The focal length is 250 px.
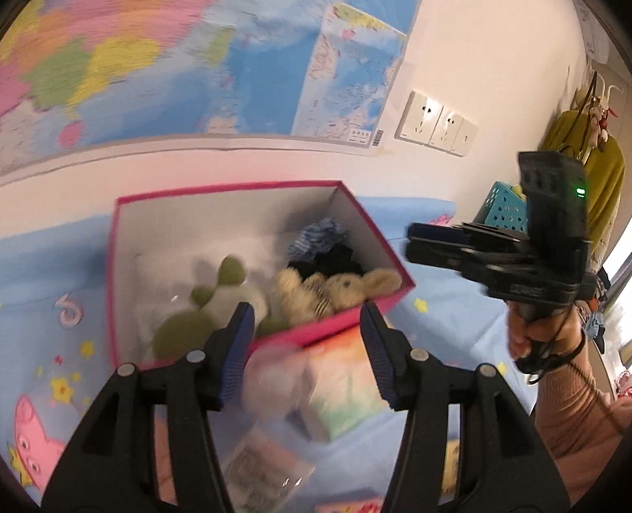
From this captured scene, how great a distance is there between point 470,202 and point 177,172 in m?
0.769

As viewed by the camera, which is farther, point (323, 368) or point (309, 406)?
point (323, 368)

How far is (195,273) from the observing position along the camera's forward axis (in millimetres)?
271

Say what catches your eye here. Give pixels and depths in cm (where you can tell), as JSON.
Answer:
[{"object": "yellow garment", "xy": [597, 183]}, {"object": "teal basket", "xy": [503, 207], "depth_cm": 65.5}, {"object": "beige teddy bear", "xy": [336, 291], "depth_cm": 22.2}, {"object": "pink-rimmed box", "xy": [236, 187], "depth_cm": 25.7}, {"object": "blue checked scrunchie", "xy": [320, 237], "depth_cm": 30.2}, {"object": "green-and-white plush", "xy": [220, 299], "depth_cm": 20.0}]

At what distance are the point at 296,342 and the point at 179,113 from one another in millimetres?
253

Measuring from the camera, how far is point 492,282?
0.119 m

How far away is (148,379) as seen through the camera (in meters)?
0.061

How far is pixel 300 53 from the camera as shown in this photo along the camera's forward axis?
20.2 centimetres

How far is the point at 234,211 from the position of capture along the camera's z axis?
28.3cm

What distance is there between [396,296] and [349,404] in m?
0.114

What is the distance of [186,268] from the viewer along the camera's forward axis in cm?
27.1

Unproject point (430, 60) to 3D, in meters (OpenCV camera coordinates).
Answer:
(0.179, -0.294, 0.256)

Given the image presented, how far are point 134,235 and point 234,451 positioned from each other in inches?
9.94

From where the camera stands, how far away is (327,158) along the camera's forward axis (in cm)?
33.5

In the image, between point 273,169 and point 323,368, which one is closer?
point 323,368

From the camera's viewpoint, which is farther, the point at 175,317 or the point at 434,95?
the point at 434,95

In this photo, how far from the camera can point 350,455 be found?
0.615ft

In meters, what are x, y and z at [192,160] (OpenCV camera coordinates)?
(-0.144, -0.111, 0.247)
